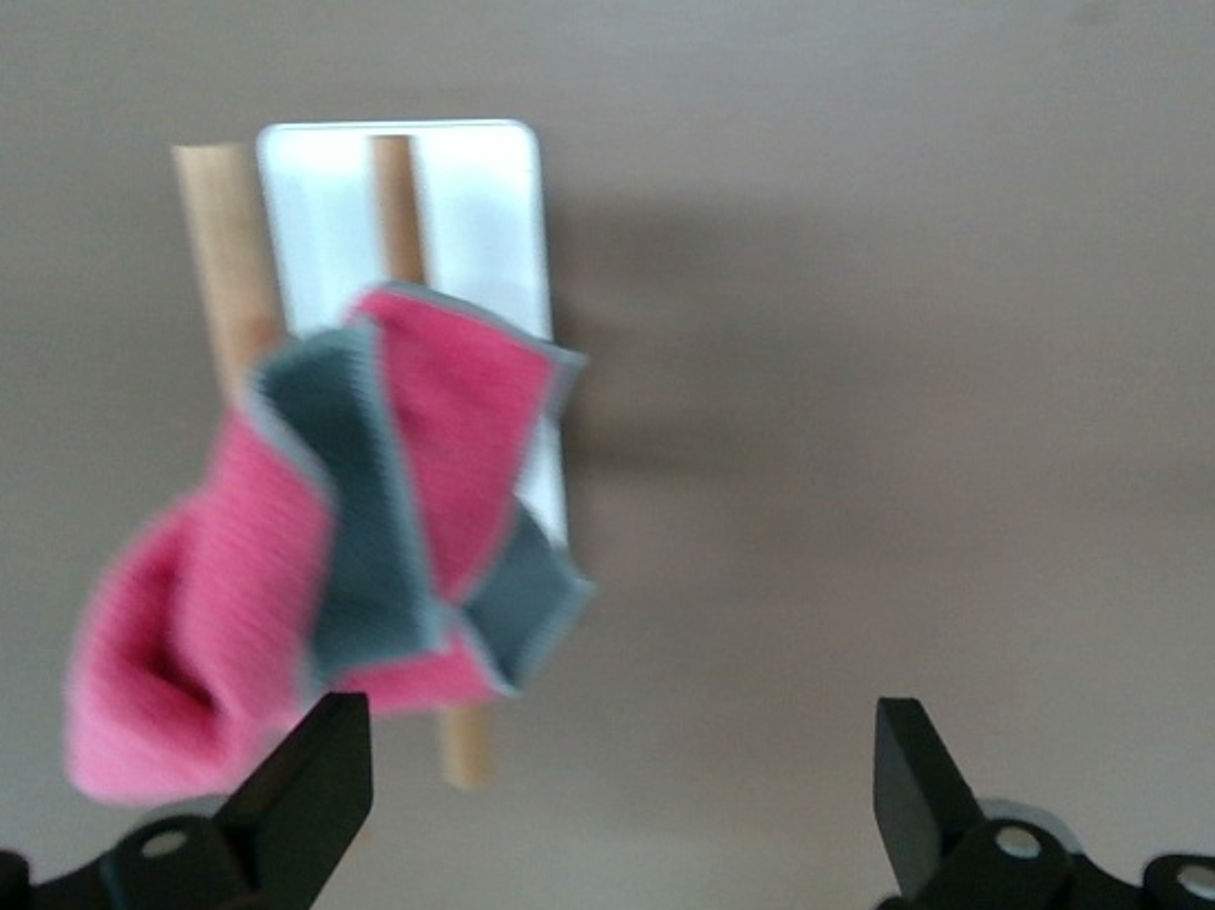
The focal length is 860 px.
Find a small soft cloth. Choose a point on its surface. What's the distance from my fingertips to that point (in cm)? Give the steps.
Where the fingertips would meet: pixel (627, 713), depth ≈ 16.4 cm
Small soft cloth: pixel (352, 546), depth ≈ 23.4 cm
Ahead = object depth - fingertip depth = 23.4 - 16.4 = 7.0 cm
Right of the fingertips ≈ -8.0 cm
Down from the fingertips ≈ -1.9 cm
Distance = √(ahead² + right² + down²) = √(7.0² + (-8.0)² + (-1.9)²) = 10.8 cm
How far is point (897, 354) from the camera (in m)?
0.386
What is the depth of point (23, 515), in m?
0.390
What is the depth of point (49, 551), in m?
0.397
